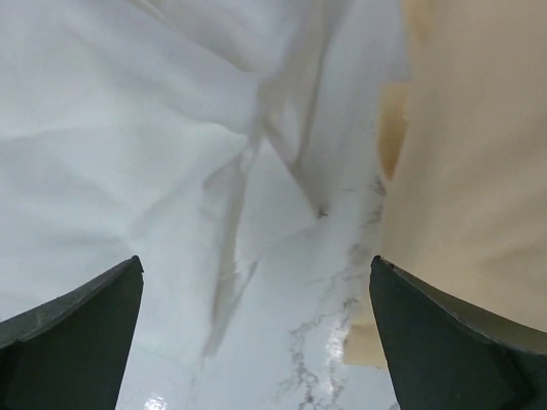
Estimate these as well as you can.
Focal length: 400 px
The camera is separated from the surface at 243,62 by 22.4 centimetres.
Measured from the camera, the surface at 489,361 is 7.3 centimetres away.
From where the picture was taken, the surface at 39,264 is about 25.9 centimetres away.
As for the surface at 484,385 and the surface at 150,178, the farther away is the surface at 150,178.
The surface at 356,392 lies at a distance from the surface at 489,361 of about 19.5 centimetres.
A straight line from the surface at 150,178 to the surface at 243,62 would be 8.7 centimetres long.
